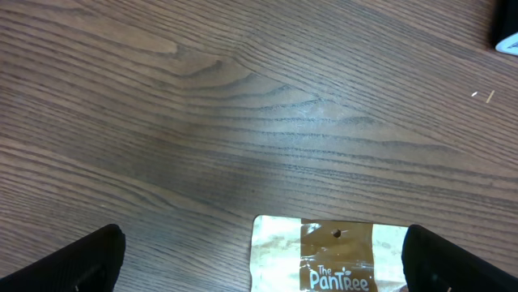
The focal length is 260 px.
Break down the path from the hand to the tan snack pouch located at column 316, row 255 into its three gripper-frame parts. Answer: right by 2.1 inches, then down by 5.3 inches, then forward by 4.4 inches
